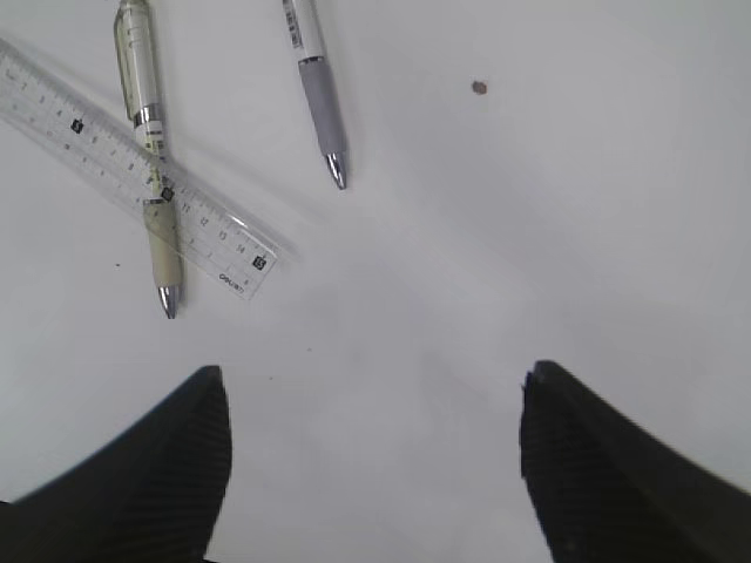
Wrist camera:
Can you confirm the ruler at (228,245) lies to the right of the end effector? No.
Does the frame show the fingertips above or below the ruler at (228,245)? Below.
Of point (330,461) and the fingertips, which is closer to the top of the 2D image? The fingertips.
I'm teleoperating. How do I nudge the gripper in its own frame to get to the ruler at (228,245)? 6.0 cm left, 2.4 cm down, 13.1 cm forward.
